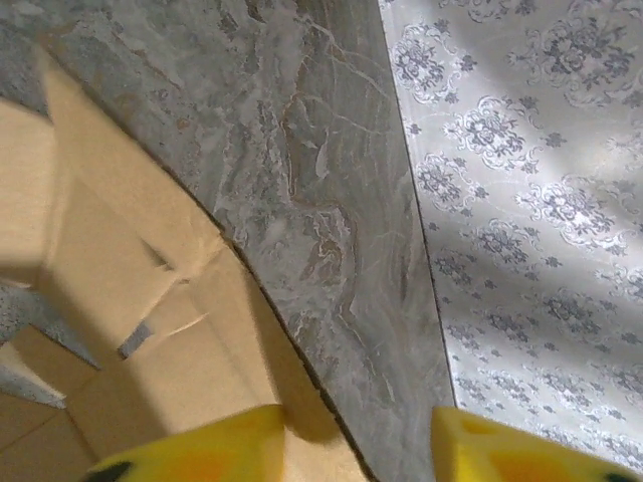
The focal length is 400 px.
**Question:** Along the viewing direction, how far away is point (112, 112)? No need to be exact. Say it as you would aloud.
**Answer:** twenty-three centimetres

**Question:** Please report the distance between the lens and point (116, 268). No need to be exact. Say it as you would aloud.
**Answer:** twenty-five centimetres

**Question:** distance camera point (41, 404)
No need to be exact. Say it as you would aloud.
**Answer:** twenty-four centimetres

